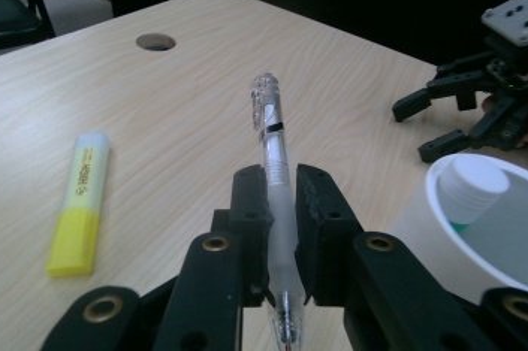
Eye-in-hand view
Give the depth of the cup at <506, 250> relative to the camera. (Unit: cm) approximately 18.7 cm
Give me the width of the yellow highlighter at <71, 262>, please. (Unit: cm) approximately 2.3 cm
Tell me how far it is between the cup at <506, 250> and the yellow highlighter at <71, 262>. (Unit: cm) approximately 25.4 cm
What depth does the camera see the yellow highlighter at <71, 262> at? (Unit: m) approximately 0.187 m
